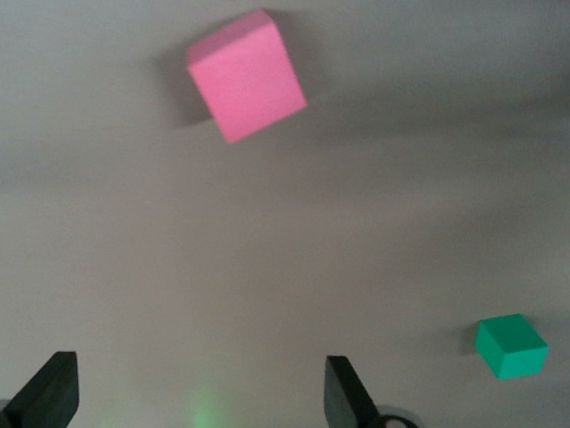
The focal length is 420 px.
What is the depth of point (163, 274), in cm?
43.3
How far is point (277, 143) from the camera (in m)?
0.360
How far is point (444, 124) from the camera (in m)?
0.358
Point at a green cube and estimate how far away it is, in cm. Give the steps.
Pixel: (509, 345)
Endpoints: (506, 315), (516, 377)
Apparent size = sqrt((516 - 506)^2 + (377 - 315)^2) = 63 px
Actual size ≈ 7.1 cm
Depth = focal length * actual size / apparent size = 420 * 7.1 / 63 = 47.3 cm
